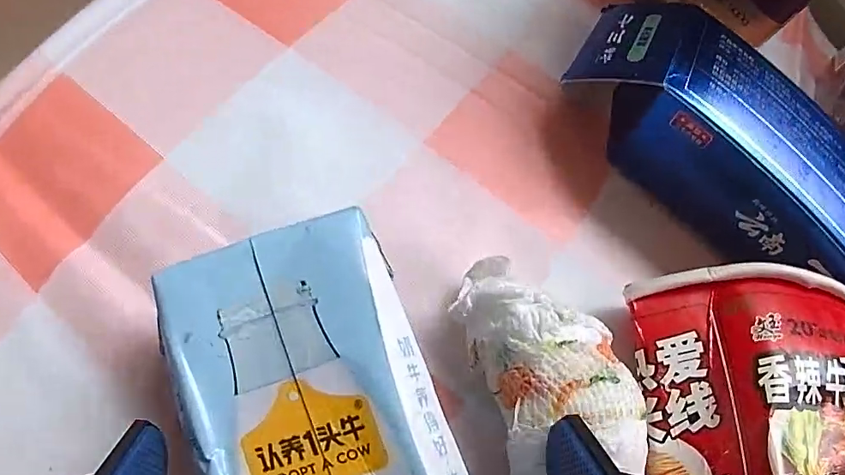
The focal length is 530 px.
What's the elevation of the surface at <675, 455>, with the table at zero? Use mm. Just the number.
20

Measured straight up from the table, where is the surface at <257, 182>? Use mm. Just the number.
0

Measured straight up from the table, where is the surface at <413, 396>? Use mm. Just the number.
35

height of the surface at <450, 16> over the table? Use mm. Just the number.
0

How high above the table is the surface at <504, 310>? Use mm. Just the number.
22

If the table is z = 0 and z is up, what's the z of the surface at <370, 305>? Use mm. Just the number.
34

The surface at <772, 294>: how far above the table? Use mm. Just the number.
36

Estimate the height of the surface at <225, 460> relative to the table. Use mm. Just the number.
30

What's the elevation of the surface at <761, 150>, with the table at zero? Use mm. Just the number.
45

